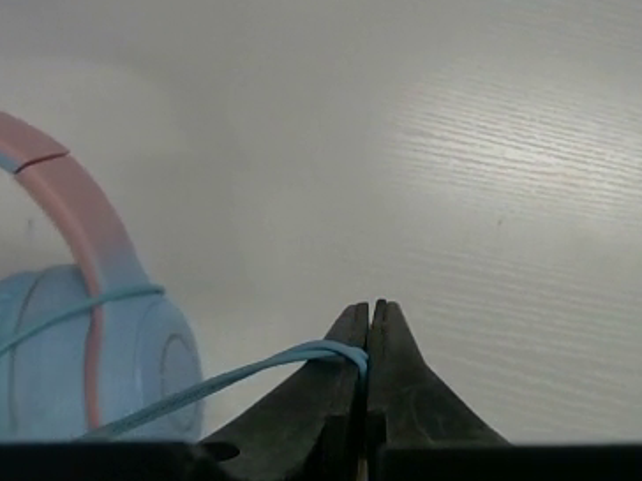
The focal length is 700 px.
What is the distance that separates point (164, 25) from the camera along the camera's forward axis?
388 millimetres

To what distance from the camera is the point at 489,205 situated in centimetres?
36.0

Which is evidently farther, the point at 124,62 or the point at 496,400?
the point at 124,62

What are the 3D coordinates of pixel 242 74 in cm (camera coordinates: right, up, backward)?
(-4.2, 8.9, -38.0)

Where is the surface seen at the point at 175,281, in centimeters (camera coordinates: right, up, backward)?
(-7.4, -2.1, -37.2)

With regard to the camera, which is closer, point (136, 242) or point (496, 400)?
point (496, 400)

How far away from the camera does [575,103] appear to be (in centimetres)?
36.1

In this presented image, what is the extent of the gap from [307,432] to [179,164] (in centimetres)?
31.2

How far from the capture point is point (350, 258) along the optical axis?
1.195 ft

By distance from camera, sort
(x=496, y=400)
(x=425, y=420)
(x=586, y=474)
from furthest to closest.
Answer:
1. (x=496, y=400)
2. (x=425, y=420)
3. (x=586, y=474)

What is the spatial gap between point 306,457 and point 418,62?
32.8cm

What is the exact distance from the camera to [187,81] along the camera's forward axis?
383 millimetres

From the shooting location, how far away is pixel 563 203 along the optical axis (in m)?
0.356

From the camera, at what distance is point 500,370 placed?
13.80 inches

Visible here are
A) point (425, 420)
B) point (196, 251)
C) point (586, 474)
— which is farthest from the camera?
point (196, 251)

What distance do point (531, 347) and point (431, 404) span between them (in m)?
0.279

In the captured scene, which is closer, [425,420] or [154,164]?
[425,420]

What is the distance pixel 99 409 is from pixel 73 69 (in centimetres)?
24.0

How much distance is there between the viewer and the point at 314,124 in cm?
37.4

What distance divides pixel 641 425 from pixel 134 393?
10.11 inches

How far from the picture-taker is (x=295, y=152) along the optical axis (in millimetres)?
373

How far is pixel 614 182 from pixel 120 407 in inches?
10.59

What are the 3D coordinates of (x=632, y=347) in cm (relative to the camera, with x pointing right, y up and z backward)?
(16.0, -5.6, -34.4)
